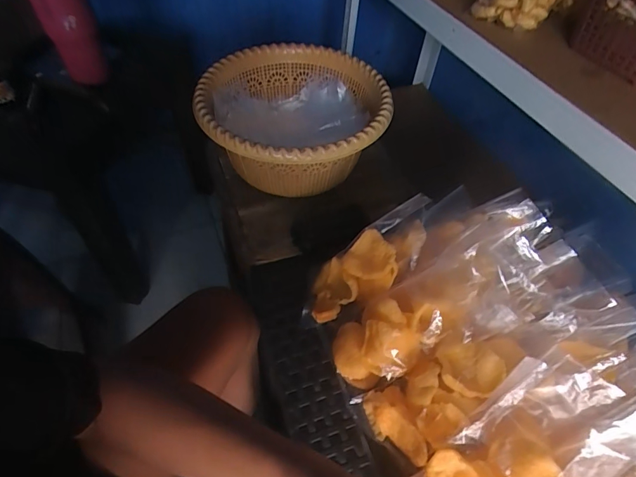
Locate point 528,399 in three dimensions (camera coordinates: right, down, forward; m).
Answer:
(0.185, 0.142, 0.357)

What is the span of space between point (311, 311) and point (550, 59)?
1.728 ft

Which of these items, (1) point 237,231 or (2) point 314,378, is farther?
(1) point 237,231

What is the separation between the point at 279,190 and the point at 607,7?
20.14 inches

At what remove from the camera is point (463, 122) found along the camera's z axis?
1274 millimetres

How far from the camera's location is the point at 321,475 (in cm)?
24.8

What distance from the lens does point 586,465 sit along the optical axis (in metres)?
0.31

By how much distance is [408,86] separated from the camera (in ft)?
4.10

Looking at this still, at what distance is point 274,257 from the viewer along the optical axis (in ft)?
1.79

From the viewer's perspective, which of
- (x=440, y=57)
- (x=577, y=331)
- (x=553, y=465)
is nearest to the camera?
(x=553, y=465)

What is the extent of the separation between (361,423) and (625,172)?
42.4cm

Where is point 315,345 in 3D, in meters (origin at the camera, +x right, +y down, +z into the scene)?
(-0.003, 0.122, 0.464)

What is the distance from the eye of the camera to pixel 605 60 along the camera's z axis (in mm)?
561

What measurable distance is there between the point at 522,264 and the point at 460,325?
0.09 metres

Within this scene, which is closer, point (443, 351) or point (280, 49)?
point (443, 351)

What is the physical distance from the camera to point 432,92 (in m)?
1.25

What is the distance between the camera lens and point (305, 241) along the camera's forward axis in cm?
54.9

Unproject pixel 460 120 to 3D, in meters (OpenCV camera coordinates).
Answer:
(0.450, -0.371, 1.279)

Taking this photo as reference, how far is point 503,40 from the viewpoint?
65.3cm

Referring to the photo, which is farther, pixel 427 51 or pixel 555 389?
pixel 427 51

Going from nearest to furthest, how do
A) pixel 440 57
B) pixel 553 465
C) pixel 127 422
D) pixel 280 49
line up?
1. pixel 553 465
2. pixel 127 422
3. pixel 280 49
4. pixel 440 57

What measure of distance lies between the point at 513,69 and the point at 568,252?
361 mm

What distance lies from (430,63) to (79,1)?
0.88 m
